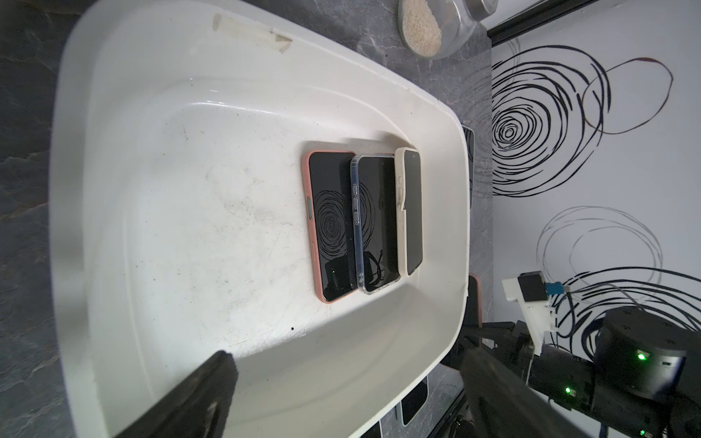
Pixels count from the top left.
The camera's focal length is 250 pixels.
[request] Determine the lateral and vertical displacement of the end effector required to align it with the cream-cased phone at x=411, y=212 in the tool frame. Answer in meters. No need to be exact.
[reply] It's 0.08 m to the right and 0.04 m down in the gripper's frame.
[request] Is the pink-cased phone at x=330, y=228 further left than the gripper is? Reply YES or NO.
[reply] YES.
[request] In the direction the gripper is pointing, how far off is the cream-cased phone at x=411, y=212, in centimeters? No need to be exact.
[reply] Approximately 22 cm.
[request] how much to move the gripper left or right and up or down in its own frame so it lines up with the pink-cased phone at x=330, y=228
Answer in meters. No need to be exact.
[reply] The in-plane displacement from the gripper axis to the pink-cased phone at x=330, y=228 amounts to 0.02 m to the left and 0.03 m down.
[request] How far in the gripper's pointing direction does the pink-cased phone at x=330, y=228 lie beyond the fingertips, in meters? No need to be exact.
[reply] I'd say 0.16 m.
